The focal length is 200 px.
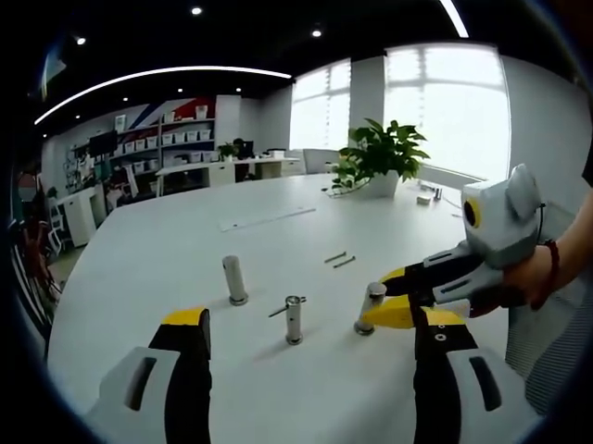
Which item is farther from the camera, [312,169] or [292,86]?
[292,86]

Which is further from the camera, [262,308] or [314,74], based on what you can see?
[314,74]

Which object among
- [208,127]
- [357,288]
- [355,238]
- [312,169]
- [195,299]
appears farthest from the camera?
[208,127]

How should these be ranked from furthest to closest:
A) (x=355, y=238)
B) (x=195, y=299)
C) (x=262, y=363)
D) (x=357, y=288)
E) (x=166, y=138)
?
(x=166, y=138) → (x=355, y=238) → (x=357, y=288) → (x=195, y=299) → (x=262, y=363)

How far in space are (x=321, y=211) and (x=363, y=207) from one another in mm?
161

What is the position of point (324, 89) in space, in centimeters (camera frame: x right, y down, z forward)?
(32.2, -269.5, 321.0)

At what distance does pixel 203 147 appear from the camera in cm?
444.2

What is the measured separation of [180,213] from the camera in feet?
1.78

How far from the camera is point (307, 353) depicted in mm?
169

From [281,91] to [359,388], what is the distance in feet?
18.49

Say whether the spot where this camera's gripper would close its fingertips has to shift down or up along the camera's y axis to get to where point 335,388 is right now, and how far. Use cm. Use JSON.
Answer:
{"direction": "down", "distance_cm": 8.9}

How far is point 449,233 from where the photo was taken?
47.2cm

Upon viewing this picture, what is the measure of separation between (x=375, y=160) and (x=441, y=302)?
74.7 cm

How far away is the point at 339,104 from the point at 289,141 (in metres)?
1.74

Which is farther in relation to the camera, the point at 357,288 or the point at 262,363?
the point at 357,288

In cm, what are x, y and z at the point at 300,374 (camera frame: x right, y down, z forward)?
(-0.7, 14.1, 14.6)

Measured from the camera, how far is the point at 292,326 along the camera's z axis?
0.17 meters

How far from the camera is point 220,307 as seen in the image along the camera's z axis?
0.22 metres

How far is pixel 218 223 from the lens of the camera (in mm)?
479

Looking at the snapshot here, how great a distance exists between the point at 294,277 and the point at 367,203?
1.654 ft

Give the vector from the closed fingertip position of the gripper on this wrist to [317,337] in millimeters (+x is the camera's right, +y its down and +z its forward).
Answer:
(6, 65, 75)

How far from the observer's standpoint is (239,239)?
0.40 metres

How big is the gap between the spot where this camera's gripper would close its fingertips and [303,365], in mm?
88

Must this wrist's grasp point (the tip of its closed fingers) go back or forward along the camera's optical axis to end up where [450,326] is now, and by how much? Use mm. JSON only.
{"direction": "back", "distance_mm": 46}

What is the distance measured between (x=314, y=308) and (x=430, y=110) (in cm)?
268.1

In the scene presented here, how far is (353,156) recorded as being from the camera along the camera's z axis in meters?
0.86

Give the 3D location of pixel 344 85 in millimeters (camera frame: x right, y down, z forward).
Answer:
(637, -2493, 2819)
